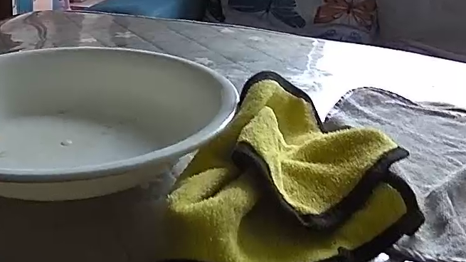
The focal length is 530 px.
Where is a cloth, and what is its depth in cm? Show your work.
Position in the image: (281, 201)
Endpoints: (190, 163), (368, 260)
Size in the image = sqrt((368 - 190)^2 + (260 - 163)^2) = 203 px
True size ≈ 10.2 cm
Distance = focal length * true size / size in the image = 530 * 10.2 / 203 = 26.6 cm
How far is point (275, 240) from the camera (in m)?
0.240
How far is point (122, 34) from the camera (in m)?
0.647
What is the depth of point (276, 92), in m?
0.328
